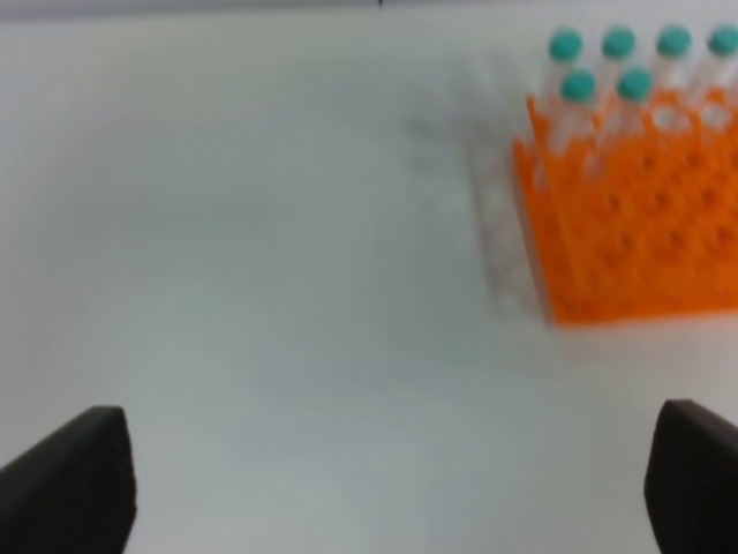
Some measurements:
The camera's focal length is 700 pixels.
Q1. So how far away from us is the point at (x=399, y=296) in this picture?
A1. 453 mm.

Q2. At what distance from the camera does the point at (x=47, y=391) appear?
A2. 412 mm.

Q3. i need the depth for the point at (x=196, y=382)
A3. 418 mm.

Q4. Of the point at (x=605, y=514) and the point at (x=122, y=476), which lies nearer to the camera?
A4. The point at (x=122, y=476).

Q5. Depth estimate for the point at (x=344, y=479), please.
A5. 386 mm.

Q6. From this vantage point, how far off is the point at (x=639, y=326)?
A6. 465 mm.

